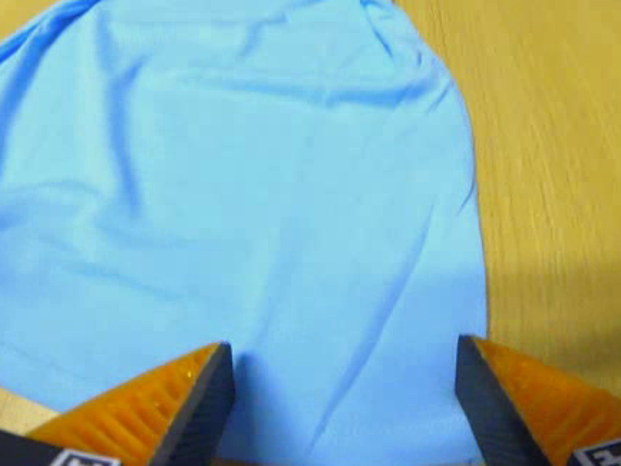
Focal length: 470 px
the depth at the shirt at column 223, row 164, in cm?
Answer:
That's 21.9 centimeters.
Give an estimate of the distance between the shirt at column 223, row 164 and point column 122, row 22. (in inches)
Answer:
It comes to 7.7 inches.
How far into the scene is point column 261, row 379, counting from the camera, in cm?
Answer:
Close to 16.1 centimeters.
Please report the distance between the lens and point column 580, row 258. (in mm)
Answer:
Estimated at 176 millimeters.
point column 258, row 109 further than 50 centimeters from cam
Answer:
No
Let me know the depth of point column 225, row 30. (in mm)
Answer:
Roughly 286 millimeters.
